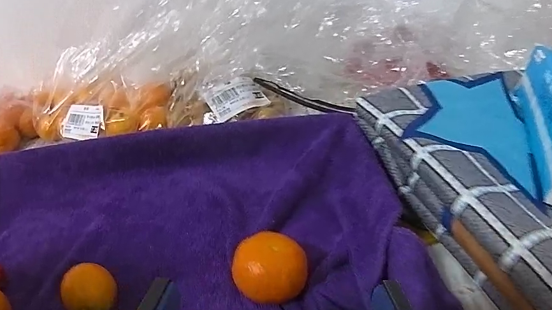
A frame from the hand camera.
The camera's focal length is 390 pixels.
Quick one: depth of the large orange at pixel (269, 263)? Tell me briefly.
About 198 mm.
How about the large orange at pixel (269, 263), does it exceed 100 mm across? (yes/no)
No.
depth of the purple towel
Tell me briefly.
About 283 mm from the camera.
